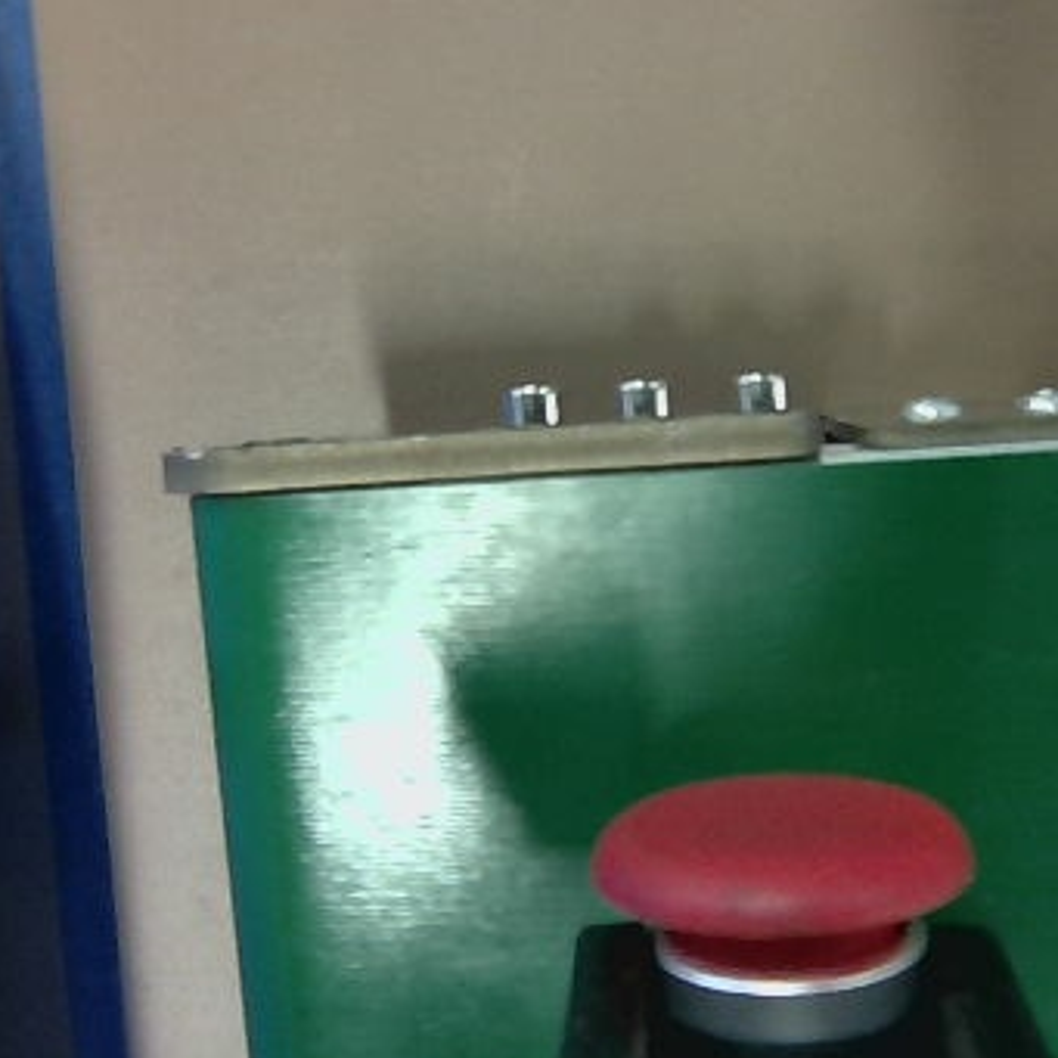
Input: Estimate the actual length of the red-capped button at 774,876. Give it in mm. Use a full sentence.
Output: The real-world length of the red-capped button at 774,876 comes to approximately 36 millimeters.
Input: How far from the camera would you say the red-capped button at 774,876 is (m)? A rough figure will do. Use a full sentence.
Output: Looking through the camera, the red-capped button at 774,876 is about 0.13 meters away.
